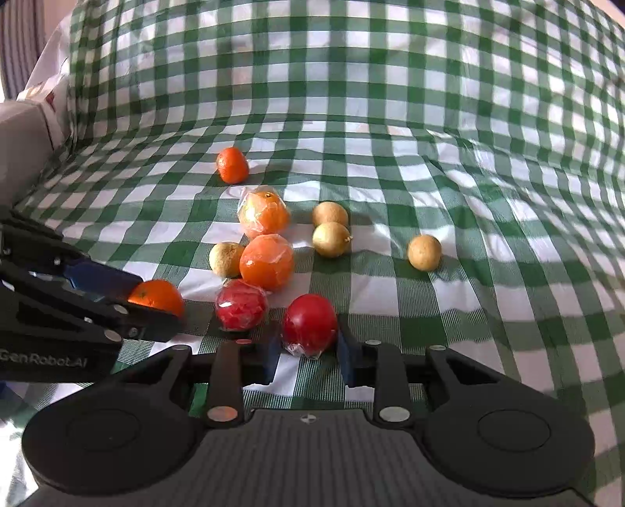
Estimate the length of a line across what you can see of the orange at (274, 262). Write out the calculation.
Actual size ≈ 3.3 cm
Endpoints: (243, 252), (293, 269)
Size in the image = √((293 - 243)² + (269 - 252)²) = 53 px
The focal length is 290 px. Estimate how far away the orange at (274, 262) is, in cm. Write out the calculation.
Distance from the camera = focal length · actual size / size in the image = 290 · 3.3 / 53 = 18.1 cm
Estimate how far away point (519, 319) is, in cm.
16.4
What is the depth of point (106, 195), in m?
0.279
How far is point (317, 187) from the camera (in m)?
0.268
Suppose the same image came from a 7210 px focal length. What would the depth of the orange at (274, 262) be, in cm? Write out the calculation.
Distance from the camera = focal length · actual size / size in the image = 7210 · 3.3 / 53 = 448.9 cm
